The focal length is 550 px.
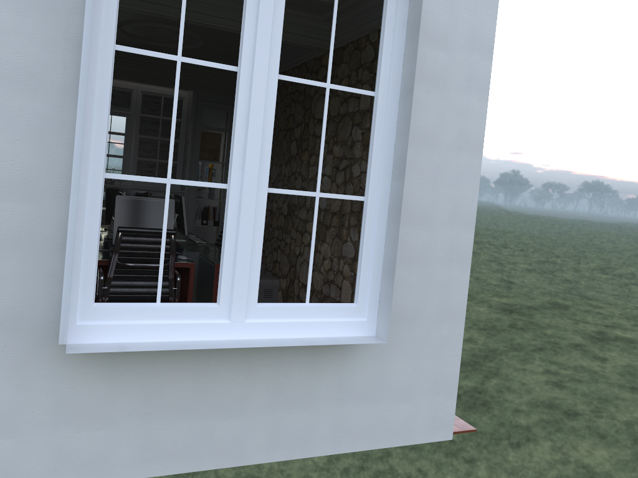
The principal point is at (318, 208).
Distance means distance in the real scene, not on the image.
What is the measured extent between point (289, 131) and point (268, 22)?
12.1 feet

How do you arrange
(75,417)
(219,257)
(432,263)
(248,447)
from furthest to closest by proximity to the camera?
(219,257), (432,263), (248,447), (75,417)

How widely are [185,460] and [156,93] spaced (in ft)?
20.9

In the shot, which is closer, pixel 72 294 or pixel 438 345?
pixel 72 294

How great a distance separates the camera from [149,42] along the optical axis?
6.63 metres

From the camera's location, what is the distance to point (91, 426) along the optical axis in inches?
98.7

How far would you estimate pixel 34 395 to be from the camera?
2.40 m

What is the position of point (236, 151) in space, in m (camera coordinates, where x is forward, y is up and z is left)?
(2.57, 0.26, 0.38)

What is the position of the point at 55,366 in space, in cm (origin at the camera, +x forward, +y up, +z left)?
(243, -70, 116)

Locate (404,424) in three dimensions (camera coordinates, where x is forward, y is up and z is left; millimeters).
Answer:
(3215, -1263, -499)

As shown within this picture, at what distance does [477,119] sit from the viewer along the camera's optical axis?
327 centimetres

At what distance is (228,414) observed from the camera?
9.10ft

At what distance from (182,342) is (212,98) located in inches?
240

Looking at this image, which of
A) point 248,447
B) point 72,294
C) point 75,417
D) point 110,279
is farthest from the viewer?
point 110,279

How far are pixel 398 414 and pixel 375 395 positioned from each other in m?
0.21

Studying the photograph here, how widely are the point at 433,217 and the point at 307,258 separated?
2491mm

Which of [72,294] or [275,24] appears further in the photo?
[275,24]

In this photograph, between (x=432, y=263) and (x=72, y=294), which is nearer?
(x=72, y=294)

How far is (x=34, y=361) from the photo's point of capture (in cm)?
239

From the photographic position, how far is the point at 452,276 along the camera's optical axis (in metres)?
3.28

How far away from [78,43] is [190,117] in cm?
577

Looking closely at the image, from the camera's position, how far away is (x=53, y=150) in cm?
236

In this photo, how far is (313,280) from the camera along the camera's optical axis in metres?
5.37
